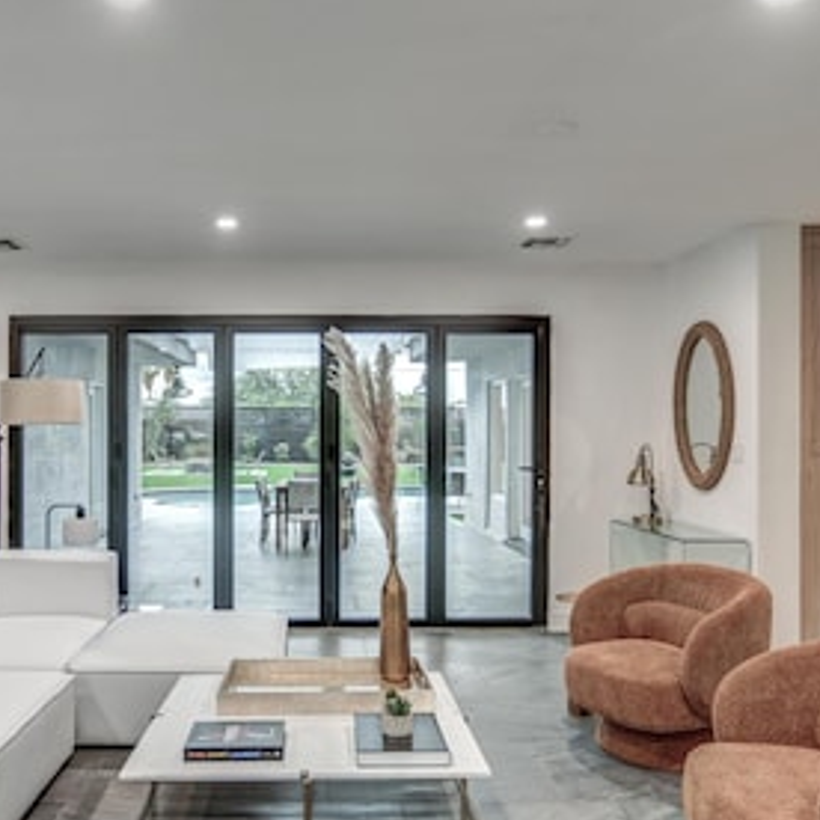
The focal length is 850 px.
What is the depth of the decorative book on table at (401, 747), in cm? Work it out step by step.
Endpoints: (353, 741), (446, 741)
Real size ≈ 28.6 cm
Apparent size = 446 - 353 = 93 px
Distance = focal length · real size / apparent size = 850 · 28.6 / 93 = 261.4 cm
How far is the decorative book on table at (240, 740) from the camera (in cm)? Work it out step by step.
Endpoints: (185, 740), (285, 740)
Real size ≈ 30.8 cm
Apparent size = 285 - 185 = 100 px
Distance = focal length · real size / apparent size = 850 · 30.8 / 100 = 261.8 cm
